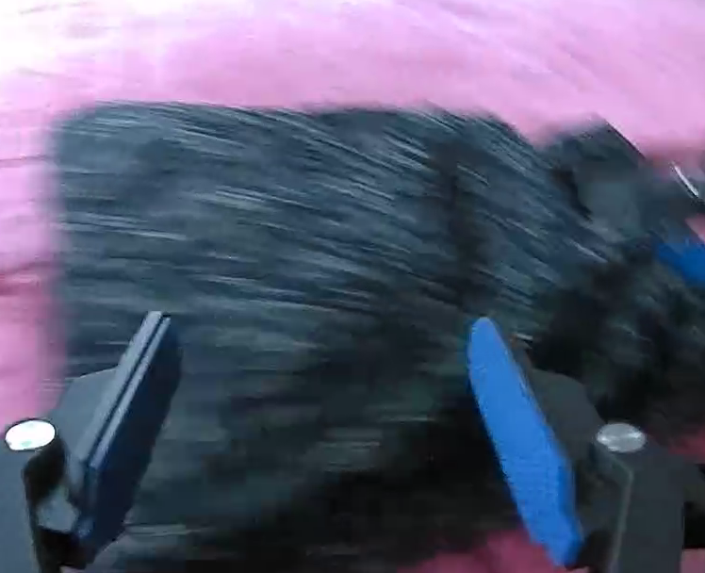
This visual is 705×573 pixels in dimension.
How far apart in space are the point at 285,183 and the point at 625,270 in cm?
14.6

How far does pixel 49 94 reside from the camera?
1.276ft

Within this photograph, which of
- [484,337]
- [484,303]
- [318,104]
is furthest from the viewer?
[318,104]

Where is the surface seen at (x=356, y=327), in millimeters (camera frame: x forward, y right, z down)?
(192, 1, 13)

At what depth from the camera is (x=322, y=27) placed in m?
0.546

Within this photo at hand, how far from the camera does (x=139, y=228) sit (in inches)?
8.49

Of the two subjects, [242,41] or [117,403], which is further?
[242,41]

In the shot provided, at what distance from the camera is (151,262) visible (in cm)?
20.5

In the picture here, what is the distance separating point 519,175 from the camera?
0.863 feet

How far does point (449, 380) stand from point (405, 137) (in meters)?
0.135

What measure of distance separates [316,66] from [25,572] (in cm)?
46.2

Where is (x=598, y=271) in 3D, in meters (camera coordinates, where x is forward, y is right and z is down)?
(0.222, 0.099, -0.003)

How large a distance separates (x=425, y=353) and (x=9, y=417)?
0.148 m

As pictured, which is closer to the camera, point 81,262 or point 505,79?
point 81,262

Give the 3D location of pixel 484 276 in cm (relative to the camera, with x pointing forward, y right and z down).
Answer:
(22.0, 5.0, -0.3)

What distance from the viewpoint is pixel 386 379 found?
7.17 inches

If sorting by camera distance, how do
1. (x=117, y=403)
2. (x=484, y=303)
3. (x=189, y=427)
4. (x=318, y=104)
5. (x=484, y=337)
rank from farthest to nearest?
(x=318, y=104), (x=484, y=303), (x=189, y=427), (x=484, y=337), (x=117, y=403)

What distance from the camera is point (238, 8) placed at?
57.9cm

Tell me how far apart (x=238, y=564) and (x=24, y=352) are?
0.124m

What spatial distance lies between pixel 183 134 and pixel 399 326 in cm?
14.1

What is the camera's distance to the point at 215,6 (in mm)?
588

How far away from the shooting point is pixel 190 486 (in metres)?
0.151

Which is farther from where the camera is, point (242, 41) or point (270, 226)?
point (242, 41)
